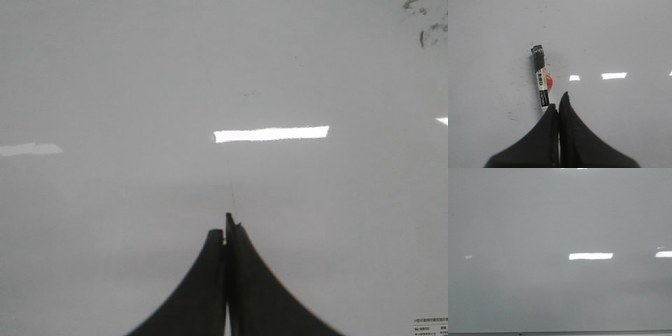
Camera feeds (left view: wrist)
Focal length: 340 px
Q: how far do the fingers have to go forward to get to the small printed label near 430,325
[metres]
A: 0.120
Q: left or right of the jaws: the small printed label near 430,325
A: right
